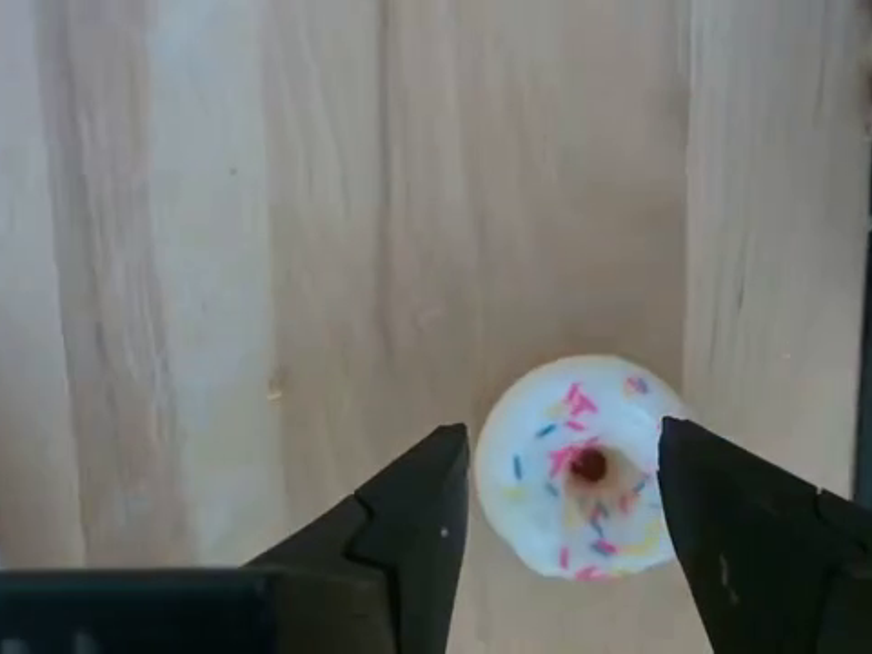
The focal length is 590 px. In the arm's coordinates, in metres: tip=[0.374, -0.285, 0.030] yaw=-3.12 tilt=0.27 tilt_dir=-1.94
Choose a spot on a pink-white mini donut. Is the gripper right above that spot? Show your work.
Pink-white mini donut: pixel (576, 471)
Going straight down, the gripper lands at: (543, 413)
Offset right in the picture ≈ 0.008 m
Offset up in the picture ≈ -0.013 m
Picture right, in the arm's axes = (cos(yaw), sin(yaw)) = (cos(-3.12), sin(-3.12)) = (-1.000, -0.022)
Picture up, in the arm's axes = (-sin(yaw), cos(yaw)) = (0.022, -1.000)
Move = offset right * picture right + offset up * picture up = 0.008 * (-1.000, -0.022) + (-0.013) * (0.022, -1.000) = (-0.008, 0.013) m
Target = tip + move = (0.374, -0.285) + (-0.008, 0.013) = (0.366, -0.272) m
Length of the move = sqrt((-0.008)^2 + 0.013^2) = 0.015 m
Lined up (within 0.02 m)? 0.015 < 0.02, so yes
